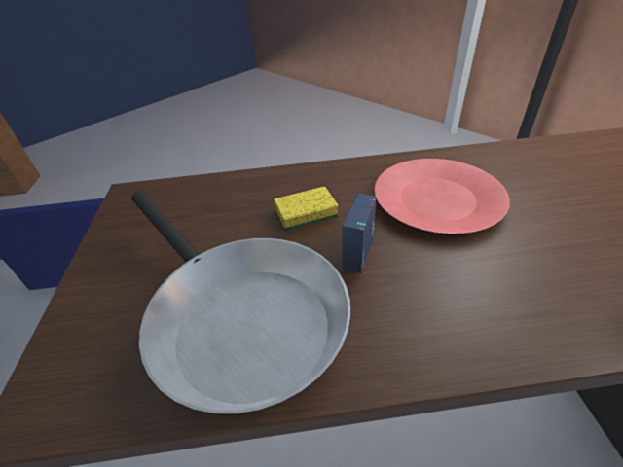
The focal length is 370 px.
d(the plate at (x=442, y=196), the pan at (x=240, y=321)): 400 mm
nearer of the sponge at (x=306, y=208) and the box at (x=357, y=233): The box
camera proximity the plate at (x=442, y=196) vs the pan at (x=240, y=321): The pan
range to pixel (x=492, y=221): 558 mm
closer: pixel (x=365, y=220) or pixel (x=439, y=149): Pixel (x=365, y=220)
pixel (x=194, y=303) compared to pixel (x=271, y=175), nearer: Pixel (x=194, y=303)
